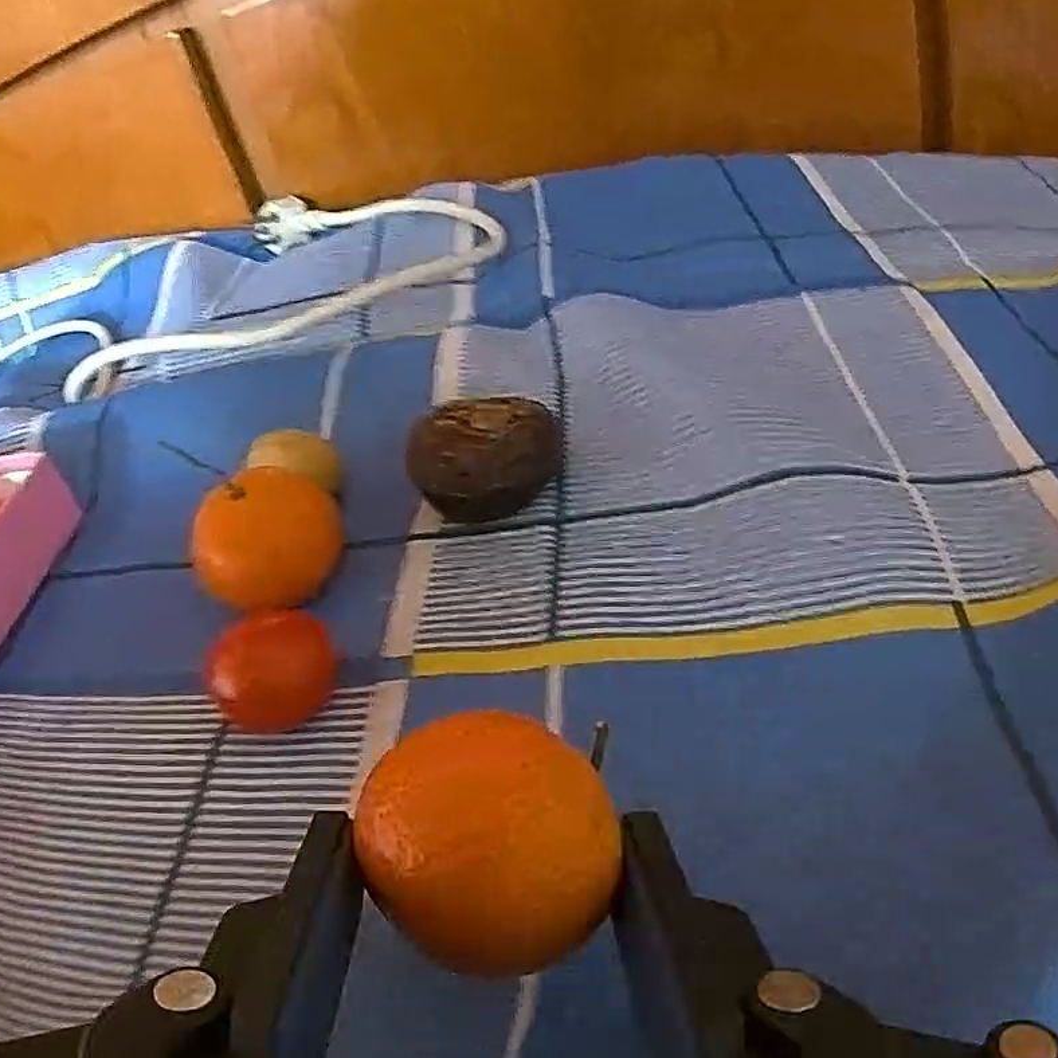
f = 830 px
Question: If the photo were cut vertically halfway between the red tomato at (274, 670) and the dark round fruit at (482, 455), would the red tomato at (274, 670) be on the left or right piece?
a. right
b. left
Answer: b

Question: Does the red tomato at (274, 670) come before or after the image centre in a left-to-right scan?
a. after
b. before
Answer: b

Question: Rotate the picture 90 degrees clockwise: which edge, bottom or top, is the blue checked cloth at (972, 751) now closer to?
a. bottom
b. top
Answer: a

